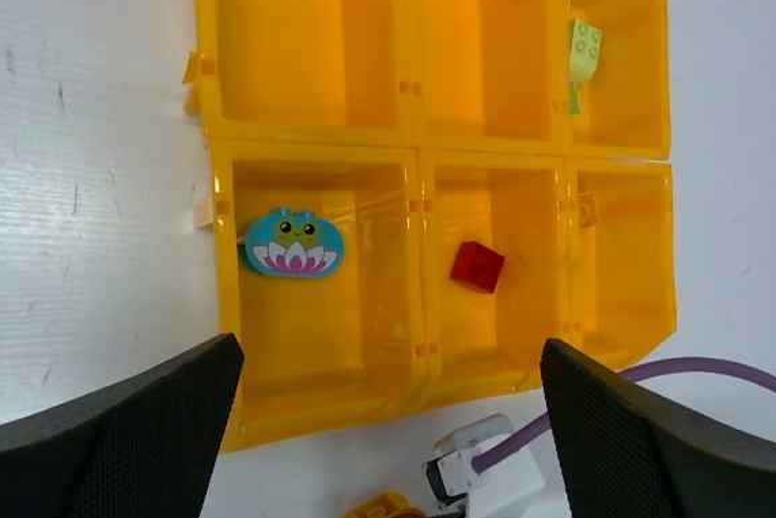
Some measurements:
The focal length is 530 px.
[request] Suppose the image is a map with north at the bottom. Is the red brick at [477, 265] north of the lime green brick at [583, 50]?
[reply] yes
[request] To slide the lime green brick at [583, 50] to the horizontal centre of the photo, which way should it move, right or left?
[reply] left
